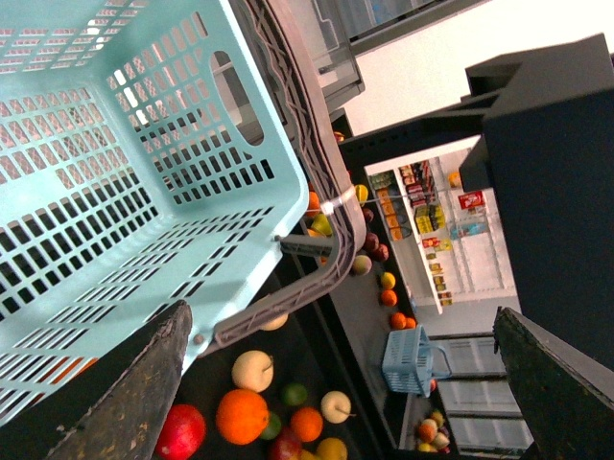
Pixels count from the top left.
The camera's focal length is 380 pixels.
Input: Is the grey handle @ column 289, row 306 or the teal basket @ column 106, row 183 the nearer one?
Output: the grey handle
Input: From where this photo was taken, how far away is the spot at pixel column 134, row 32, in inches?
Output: 14.6 in
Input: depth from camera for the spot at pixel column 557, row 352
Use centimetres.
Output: 7.9 cm
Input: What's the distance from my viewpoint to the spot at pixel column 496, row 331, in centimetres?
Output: 10.1 cm
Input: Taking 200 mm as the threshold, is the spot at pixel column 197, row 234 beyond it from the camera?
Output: yes
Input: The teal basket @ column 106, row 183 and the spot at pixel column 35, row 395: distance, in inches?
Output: 10.3 in
